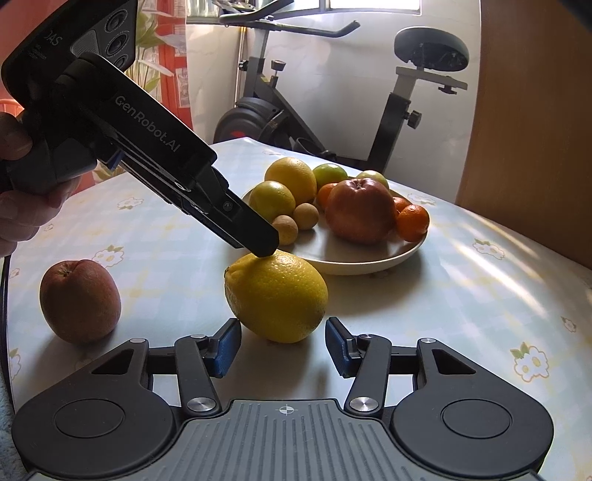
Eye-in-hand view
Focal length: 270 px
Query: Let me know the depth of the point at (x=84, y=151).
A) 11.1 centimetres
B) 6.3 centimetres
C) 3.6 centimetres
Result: A)
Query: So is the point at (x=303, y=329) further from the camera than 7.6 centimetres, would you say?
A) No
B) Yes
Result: B)
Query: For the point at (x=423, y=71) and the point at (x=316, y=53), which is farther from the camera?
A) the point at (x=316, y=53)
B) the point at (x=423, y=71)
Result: A)
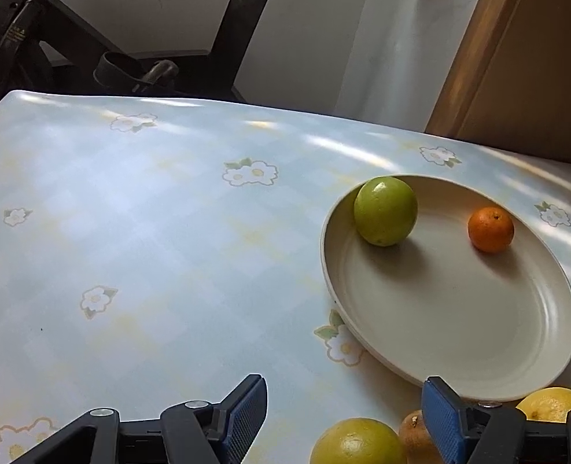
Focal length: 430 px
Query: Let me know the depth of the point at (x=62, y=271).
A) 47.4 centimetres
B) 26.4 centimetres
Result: B)
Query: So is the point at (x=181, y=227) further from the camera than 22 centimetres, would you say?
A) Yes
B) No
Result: A)
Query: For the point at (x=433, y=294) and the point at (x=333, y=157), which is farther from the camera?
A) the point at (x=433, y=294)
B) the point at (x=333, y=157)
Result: B)
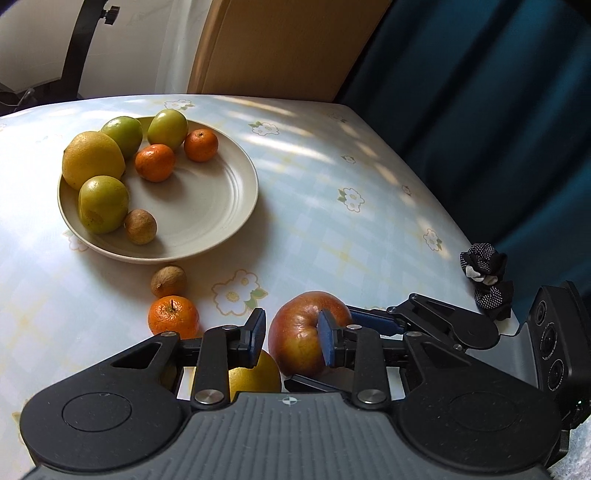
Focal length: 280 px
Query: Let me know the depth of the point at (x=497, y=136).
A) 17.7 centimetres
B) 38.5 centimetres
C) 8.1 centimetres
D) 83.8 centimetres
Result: B)
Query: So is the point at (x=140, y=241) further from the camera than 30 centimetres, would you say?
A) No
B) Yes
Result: A)
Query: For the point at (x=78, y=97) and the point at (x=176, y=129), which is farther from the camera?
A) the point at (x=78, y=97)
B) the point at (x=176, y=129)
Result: A)
